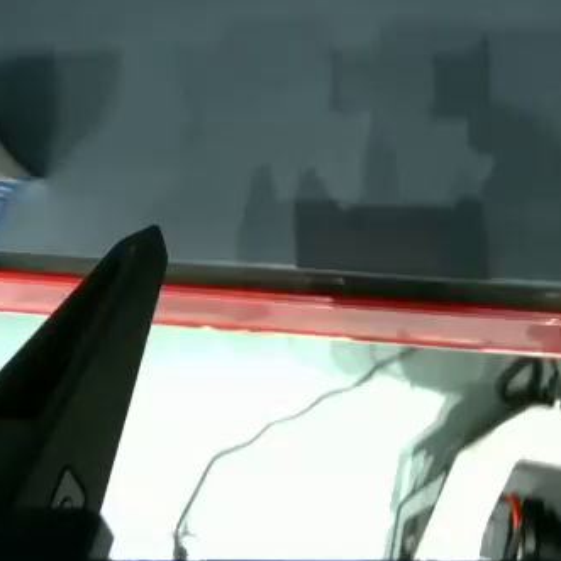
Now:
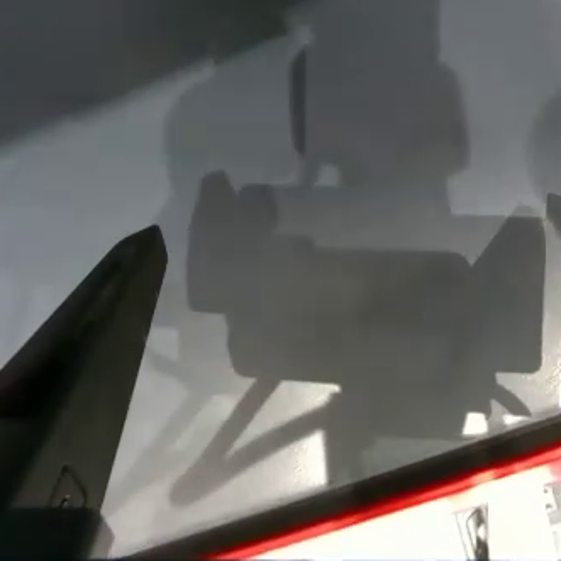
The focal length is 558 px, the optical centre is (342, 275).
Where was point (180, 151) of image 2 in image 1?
[505, 4]
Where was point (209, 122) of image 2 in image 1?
out of view
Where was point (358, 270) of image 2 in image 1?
out of view
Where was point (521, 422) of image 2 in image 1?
out of view
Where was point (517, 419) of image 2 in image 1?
out of view
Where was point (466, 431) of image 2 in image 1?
out of view
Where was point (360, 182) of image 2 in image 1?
out of view
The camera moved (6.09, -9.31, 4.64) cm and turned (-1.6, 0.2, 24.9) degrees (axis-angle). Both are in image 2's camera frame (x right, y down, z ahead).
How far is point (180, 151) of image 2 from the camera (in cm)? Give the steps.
In image 1: (505, 4)
Lens distortion: small
Without the rotation = (505, 4) rotated by (1.6, -0.2, -24.9) degrees = (371, -59)
Parallax in y = -59 - 151 = -210 px
Pixels from centre = -59 - 275 = -334 px
Depth = (focal length * move down - pixels from centre * move ahead) / parallax = (558 * (-9.31) - (-334) * 4.64) / (-210) = (-5194.98 - (-1549.76)) / (-210) = -3645.22 / (-210) = 17.4 cm
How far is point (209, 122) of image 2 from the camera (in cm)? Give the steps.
In image 1: out of view, so can't triangulate
Estimated depth ≈ 16.9 cm
